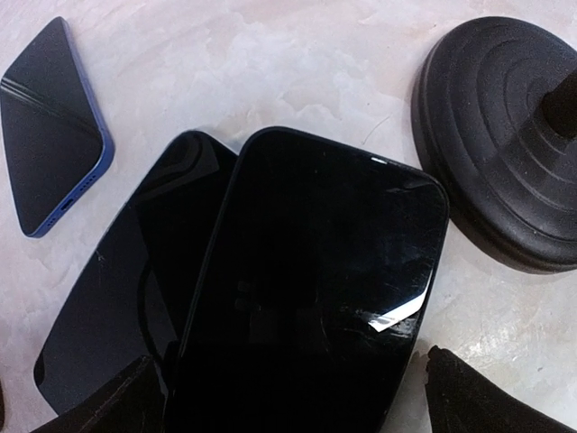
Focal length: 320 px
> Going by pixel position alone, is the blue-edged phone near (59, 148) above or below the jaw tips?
Above
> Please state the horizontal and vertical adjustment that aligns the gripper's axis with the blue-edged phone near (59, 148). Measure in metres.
Left 0.114m, then up 0.062m
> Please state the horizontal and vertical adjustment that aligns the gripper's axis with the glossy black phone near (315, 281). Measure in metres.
Right 0.007m, then up 0.027m
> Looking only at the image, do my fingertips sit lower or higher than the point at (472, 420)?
Higher
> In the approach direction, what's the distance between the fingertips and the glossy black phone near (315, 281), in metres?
0.014m
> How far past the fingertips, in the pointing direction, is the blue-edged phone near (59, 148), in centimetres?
6.6cm
